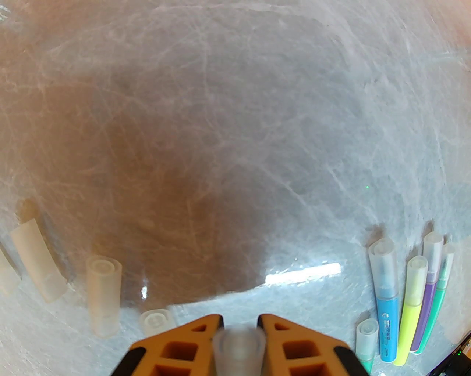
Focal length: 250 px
If this image were rotated 180 degrees, which side of the translucent whitish pen cap at (103, 270) would the gripper be on, left or right?
Answer: left
Suppose the picture is shown in a mirror. Does the translucent whitish stubby cap at (156, 321) then appear on the right?
Answer: yes
